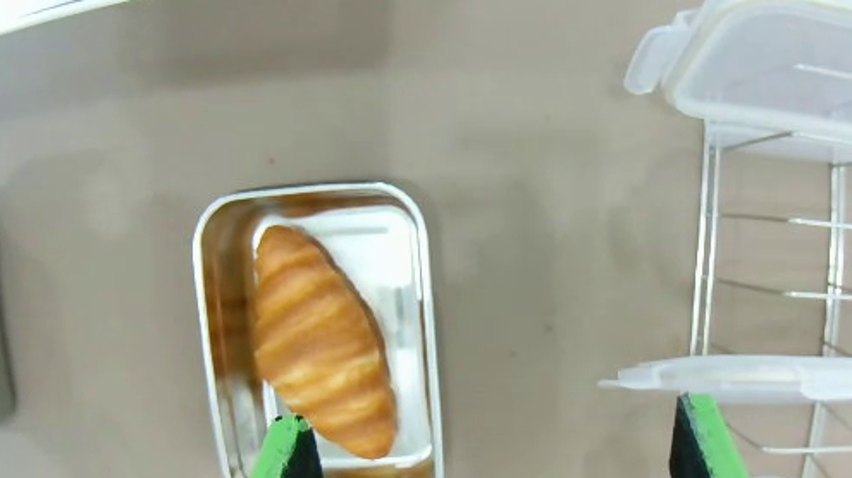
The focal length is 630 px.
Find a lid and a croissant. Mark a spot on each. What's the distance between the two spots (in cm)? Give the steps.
Lid: at (818, 59), depth ~ 24.4 cm
Croissant: at (321, 356), depth ~ 32.6 cm
Gap in the image plane ~ 27.7 cm
Depth gap = 32.6 - 24.4 = 8.2 cm
Straight-line distance = sqrt(gap in the image plane**2 + depth gap**2) = sqrt(27.7**2 + 8.2**2) = 28.9 cm
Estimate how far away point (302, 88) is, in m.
0.356
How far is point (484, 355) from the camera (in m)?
0.371
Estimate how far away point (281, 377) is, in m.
0.329
